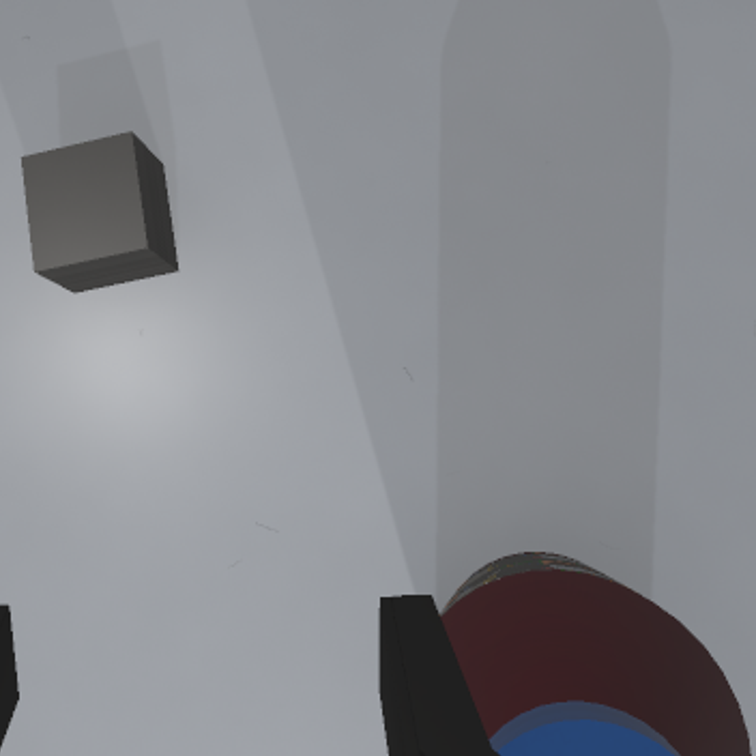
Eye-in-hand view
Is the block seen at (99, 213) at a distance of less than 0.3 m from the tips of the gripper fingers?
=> yes
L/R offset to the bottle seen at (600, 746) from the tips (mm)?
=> right: 47 mm
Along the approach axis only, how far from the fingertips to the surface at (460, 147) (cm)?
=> 21.9 cm
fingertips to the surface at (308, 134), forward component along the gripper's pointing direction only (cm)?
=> 23.1 cm
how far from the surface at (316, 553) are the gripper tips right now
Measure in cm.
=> 19.1 cm
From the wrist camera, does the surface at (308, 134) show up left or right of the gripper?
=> right
